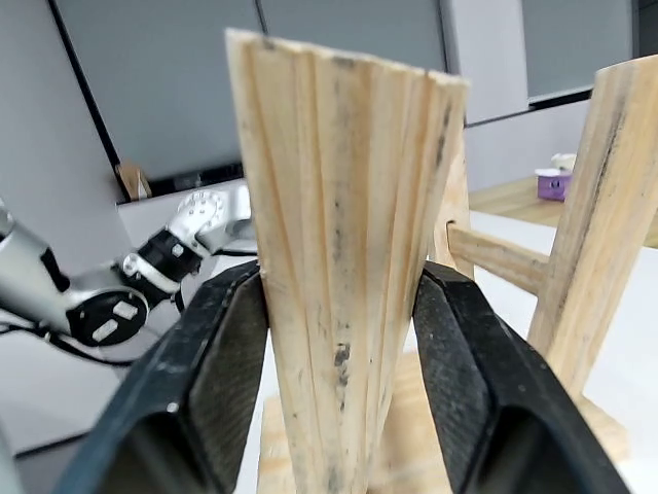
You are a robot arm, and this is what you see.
The distance from the camera to the spot at pixel (113, 313) is 12.4 inches.
Out of the spot at pixel (25, 254) and the spot at pixel (352, 107), closest to the camera is the spot at pixel (352, 107).
The depth at the spot at pixel (297, 311) is 3.2 inches.
